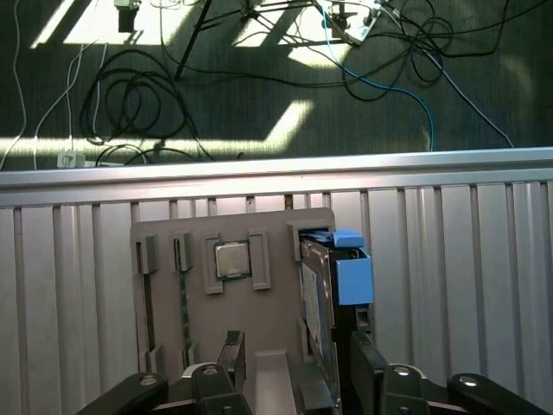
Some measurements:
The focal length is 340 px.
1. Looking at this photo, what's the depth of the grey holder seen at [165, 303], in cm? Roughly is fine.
approx. 34 centimetres
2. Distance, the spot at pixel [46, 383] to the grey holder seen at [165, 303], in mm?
approx. 148 millimetres
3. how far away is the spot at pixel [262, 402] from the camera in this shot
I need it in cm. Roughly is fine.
approx. 24 centimetres
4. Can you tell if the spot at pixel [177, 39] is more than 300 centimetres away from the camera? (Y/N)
N
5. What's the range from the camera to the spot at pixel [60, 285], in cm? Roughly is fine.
approx. 35 centimetres
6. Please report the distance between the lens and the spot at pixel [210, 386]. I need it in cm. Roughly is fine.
approx. 10 centimetres
